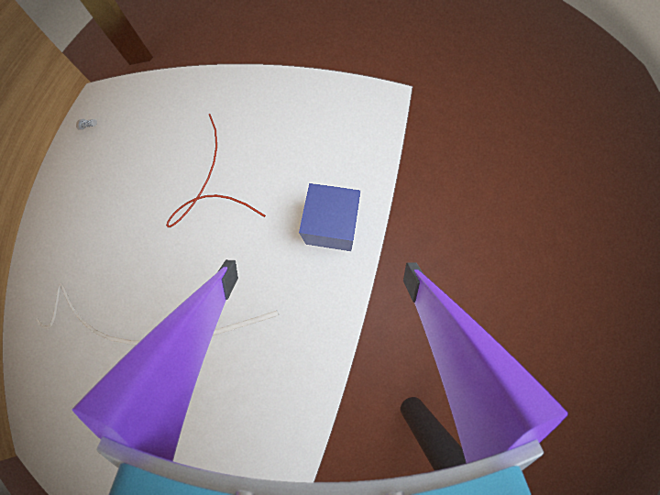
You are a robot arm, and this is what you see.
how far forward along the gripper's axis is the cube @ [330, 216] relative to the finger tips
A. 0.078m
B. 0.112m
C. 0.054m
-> B. 0.112m
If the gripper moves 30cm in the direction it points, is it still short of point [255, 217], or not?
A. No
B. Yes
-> A. No
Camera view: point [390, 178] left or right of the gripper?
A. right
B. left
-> A. right
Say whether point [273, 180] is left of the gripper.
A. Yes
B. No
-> A. Yes
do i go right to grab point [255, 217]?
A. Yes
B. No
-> B. No
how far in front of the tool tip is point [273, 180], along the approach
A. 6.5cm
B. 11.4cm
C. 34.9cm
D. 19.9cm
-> D. 19.9cm
